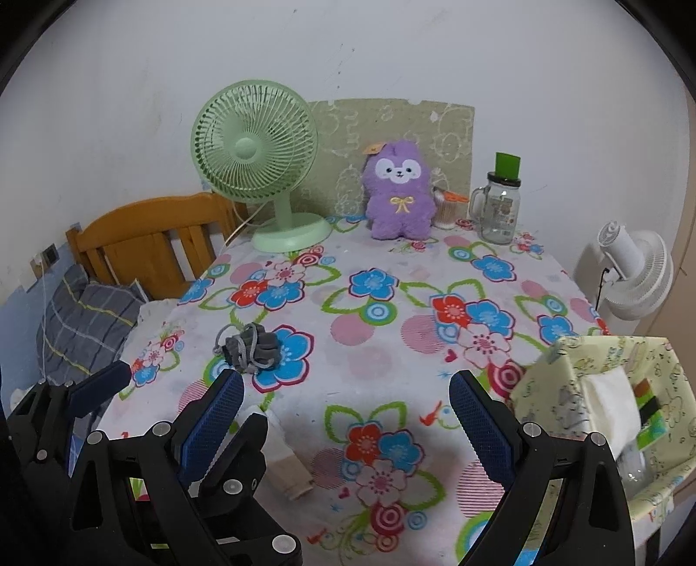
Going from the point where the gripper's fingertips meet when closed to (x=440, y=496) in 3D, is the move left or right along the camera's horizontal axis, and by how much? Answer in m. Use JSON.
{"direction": "right", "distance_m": 0.074}

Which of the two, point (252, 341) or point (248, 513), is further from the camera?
point (252, 341)

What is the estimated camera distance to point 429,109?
46.0 cm

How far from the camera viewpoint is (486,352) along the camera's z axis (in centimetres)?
27.5

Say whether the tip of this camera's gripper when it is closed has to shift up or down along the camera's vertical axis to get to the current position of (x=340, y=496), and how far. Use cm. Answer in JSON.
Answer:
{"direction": "down", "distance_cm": 12.0}

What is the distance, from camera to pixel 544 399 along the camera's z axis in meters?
0.151

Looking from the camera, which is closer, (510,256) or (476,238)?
(510,256)

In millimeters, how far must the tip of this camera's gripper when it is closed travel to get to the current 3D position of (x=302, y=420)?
134

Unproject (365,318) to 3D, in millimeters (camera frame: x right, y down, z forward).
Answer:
(25, 25, 338)

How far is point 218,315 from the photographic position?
35.9 centimetres

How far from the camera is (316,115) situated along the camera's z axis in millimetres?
493

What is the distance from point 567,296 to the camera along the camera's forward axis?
1.112 ft

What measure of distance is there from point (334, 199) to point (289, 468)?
0.575 m

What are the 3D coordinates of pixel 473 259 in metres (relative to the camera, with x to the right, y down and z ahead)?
(0.228, -0.070, 0.440)

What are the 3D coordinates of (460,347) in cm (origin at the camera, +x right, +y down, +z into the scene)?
(13.1, 5.7, 28.6)

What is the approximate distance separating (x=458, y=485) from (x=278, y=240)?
0.483 metres

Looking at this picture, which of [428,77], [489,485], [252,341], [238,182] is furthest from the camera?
[428,77]

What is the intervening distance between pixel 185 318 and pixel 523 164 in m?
0.783

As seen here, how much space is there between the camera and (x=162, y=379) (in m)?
0.267

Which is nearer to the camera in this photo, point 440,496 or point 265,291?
point 440,496

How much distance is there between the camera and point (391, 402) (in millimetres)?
241

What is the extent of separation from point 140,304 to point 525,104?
1.256 metres

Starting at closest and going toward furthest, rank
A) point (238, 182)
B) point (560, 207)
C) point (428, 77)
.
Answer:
point (238, 182)
point (428, 77)
point (560, 207)

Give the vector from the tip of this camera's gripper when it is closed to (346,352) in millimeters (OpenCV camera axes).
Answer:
(-1, 24, 165)

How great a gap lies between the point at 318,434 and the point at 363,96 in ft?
2.004

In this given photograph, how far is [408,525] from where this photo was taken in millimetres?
145

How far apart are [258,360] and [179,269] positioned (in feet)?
2.285
